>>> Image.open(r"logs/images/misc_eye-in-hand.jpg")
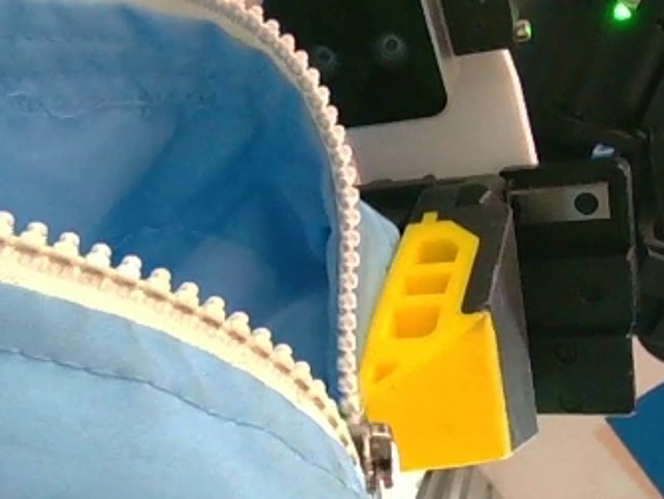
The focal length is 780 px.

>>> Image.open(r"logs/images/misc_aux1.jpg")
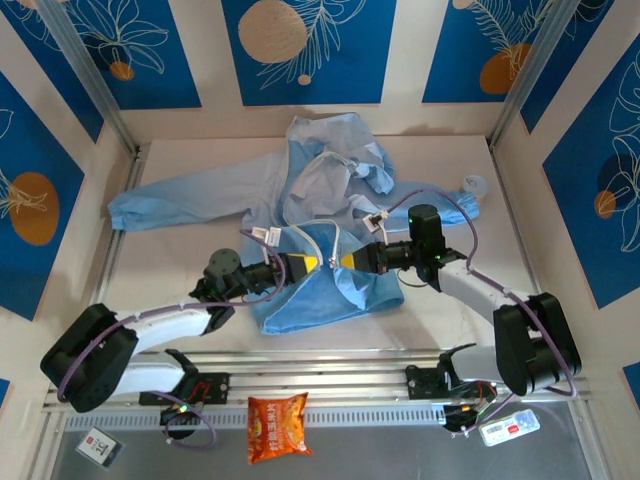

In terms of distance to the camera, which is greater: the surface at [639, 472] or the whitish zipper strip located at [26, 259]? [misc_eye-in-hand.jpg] surface at [639, 472]
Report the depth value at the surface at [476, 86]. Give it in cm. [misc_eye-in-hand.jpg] 19.8
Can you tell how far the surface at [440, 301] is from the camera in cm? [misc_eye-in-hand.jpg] 16.2
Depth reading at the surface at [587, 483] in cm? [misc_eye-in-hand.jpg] 70.9
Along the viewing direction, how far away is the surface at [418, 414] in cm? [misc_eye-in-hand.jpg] 15.1
